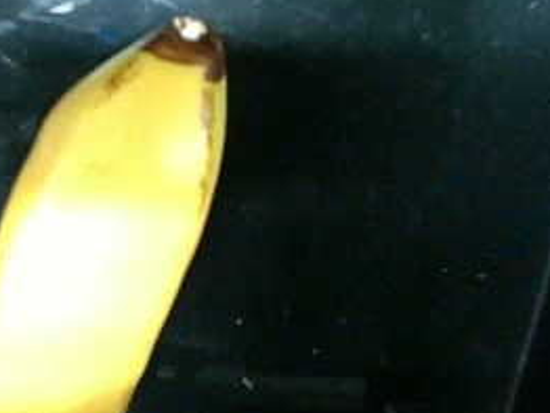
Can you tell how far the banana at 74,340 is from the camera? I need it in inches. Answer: 6.1 inches
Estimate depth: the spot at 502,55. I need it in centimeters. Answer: 18.3 centimeters
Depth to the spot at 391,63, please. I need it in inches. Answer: 7.1 inches
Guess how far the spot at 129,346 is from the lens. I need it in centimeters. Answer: 15.9 centimeters
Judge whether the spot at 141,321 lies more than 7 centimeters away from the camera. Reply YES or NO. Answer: YES
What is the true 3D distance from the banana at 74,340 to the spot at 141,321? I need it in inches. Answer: 0.5 inches
